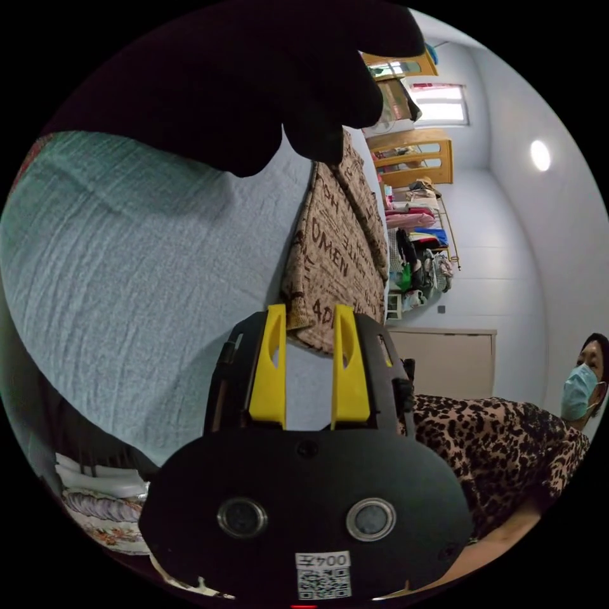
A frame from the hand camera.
**Question:** Along the viewing direction, how far away is point (330,330)?
**Answer:** 301 mm.

**Question:** Along the viewing direction, how far away is point (282,197)?
**Answer:** 201 mm.

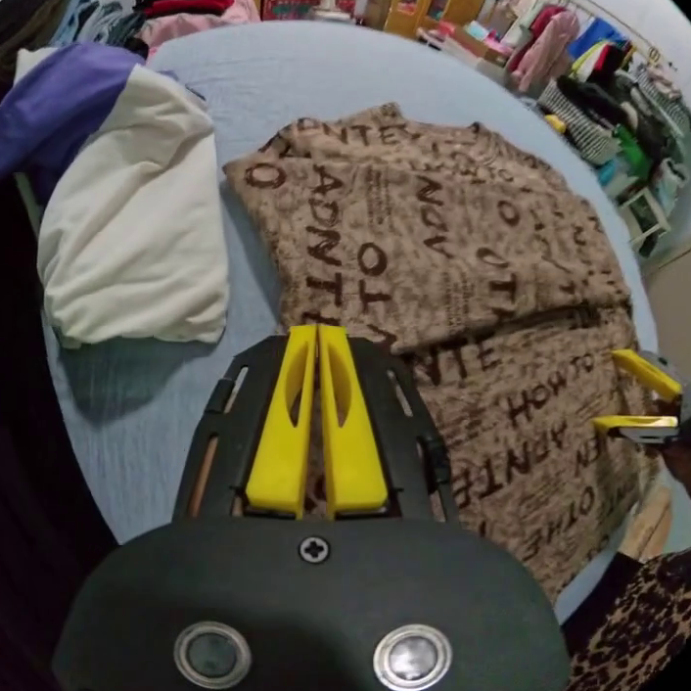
**Question:** Along the viewing direction, how far away is point (190,336)?
**Answer:** 187 mm.

**Question:** Along the viewing direction, how far away is point (341,267)?
**Answer:** 224 mm.

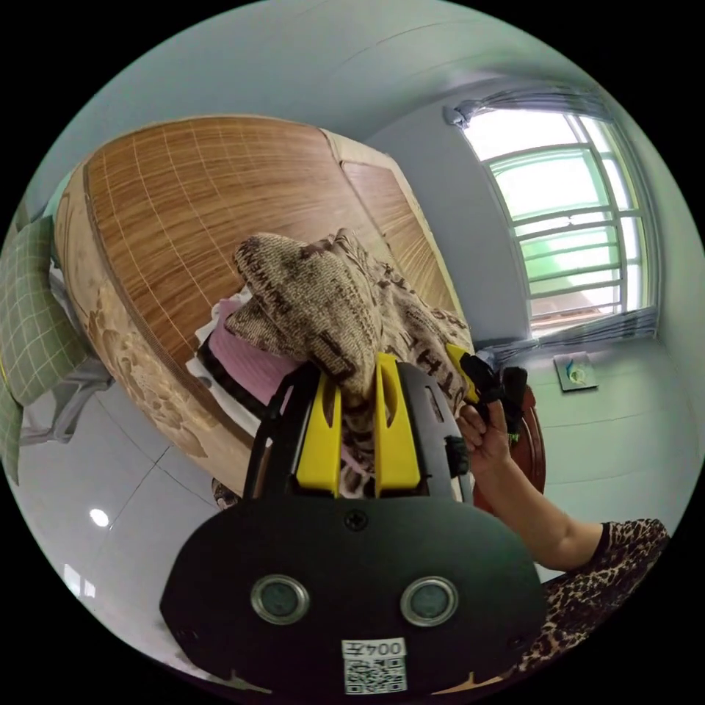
**Question:** Along the viewing direction, how far away is point (391,435)?
**Answer:** 76 mm.

**Question:** Along the viewing direction, how far away is point (407,524)?
**Answer:** 44 mm.

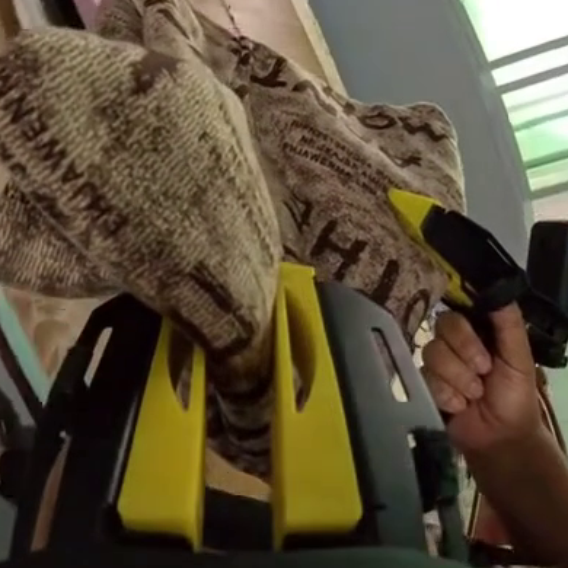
**Question:** Along the viewing direction, how far away is point (324,511)?
**Answer:** 65 mm.

**Question:** Along the viewing direction, how far away is point (490,414)?
**Answer:** 262 mm.

